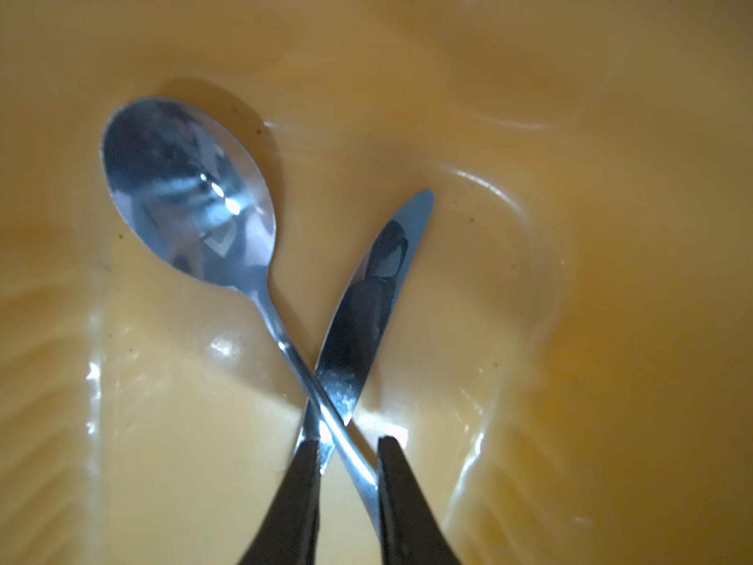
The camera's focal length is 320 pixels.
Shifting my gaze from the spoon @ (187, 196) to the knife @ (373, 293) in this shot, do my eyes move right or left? right
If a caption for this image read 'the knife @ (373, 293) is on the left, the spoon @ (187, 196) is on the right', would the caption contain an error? yes
